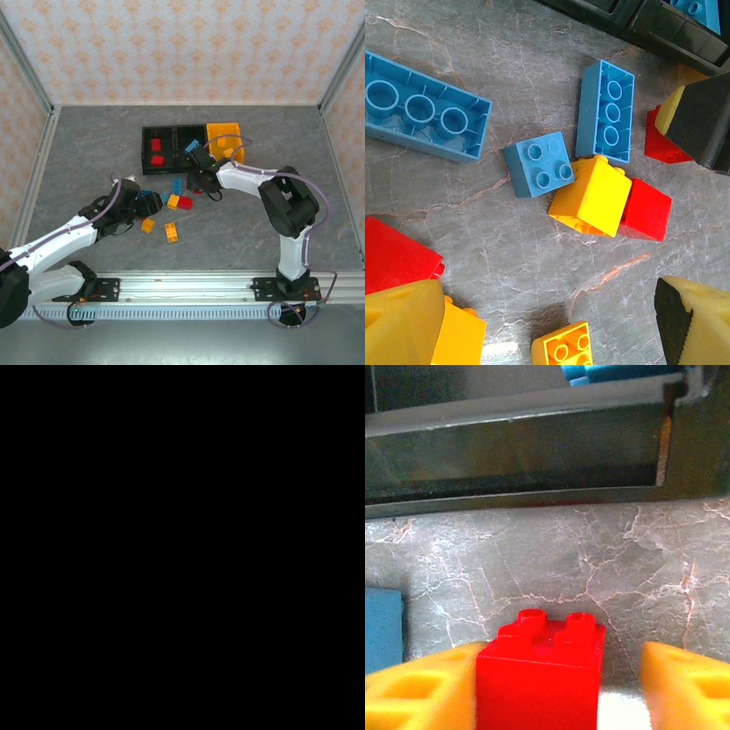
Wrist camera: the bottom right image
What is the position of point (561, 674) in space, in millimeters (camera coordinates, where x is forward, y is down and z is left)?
(74, 32, -4)

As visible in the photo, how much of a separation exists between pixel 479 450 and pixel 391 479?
0.082 feet

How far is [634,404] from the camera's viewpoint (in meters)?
0.048

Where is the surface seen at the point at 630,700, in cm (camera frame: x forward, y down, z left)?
(9.9, 5.2, -2.8)

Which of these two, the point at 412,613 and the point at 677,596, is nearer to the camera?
the point at 677,596

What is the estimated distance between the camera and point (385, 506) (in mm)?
78

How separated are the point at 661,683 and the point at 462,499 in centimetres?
6.9

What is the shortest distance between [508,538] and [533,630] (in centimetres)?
3.3

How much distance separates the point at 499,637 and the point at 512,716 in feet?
0.067

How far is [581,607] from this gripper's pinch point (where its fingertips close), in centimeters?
1.7

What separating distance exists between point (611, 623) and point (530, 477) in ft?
0.193

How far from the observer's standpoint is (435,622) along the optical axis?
0.116 m

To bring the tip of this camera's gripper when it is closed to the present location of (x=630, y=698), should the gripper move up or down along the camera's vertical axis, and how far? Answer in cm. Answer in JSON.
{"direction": "down", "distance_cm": 1.7}

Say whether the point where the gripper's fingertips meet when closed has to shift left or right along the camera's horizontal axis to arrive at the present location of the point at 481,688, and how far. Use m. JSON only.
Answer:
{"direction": "left", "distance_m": 0.024}

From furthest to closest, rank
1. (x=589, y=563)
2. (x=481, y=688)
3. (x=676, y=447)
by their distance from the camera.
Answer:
(x=589, y=563) > (x=481, y=688) > (x=676, y=447)

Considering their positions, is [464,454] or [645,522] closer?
[464,454]

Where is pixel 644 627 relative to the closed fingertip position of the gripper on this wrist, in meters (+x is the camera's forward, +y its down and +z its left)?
(0.003, -0.008, -0.026)

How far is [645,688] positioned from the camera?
0.292 feet

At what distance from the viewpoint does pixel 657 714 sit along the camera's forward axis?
0.079 m

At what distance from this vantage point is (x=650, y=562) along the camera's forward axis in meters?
0.095

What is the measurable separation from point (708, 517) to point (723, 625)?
0.035 metres

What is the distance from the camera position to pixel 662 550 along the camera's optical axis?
0.093 m

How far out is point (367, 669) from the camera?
0.323 ft

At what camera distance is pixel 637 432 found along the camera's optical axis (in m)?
0.052

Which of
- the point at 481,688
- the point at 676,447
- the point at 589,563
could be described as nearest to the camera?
the point at 676,447

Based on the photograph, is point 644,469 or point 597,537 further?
point 597,537

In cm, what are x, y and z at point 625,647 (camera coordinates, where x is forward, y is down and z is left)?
(9.9, 3.4, -2.6)
